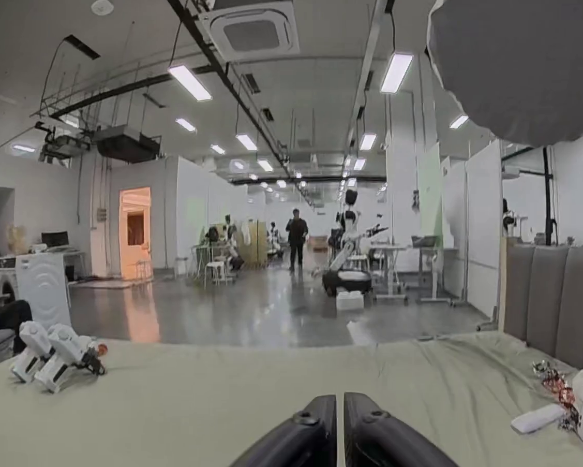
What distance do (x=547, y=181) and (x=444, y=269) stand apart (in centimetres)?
311.4

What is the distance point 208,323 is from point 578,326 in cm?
331.7

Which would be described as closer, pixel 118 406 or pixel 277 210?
pixel 118 406

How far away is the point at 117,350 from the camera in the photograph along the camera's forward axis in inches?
37.89

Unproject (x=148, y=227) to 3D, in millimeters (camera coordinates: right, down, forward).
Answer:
(-3501, -218, 6771)

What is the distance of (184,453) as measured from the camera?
43.3 centimetres

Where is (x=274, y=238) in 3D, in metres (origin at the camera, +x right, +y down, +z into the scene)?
(-0.408, 0.128, 7.229)

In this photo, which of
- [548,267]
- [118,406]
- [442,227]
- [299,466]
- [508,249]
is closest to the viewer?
[299,466]

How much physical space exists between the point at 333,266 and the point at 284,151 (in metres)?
4.554

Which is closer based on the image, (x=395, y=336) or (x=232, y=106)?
(x=395, y=336)

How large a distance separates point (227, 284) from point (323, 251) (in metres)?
2.455

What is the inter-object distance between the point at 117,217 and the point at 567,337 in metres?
8.150

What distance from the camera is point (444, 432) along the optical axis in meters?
0.426

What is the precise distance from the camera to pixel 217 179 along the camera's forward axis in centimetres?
768.4

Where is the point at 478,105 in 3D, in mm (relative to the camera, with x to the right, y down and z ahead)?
(718, -544, 958)

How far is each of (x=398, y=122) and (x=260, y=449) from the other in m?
6.521

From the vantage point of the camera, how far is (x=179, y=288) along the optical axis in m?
5.392

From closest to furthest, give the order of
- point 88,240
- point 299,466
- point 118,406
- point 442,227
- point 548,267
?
point 299,466, point 118,406, point 548,267, point 442,227, point 88,240

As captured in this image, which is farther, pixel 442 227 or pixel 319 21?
pixel 319 21

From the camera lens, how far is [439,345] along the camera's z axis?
2.860 ft

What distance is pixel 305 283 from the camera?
5.196 metres

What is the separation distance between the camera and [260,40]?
3.127 meters

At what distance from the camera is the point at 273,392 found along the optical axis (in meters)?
0.681
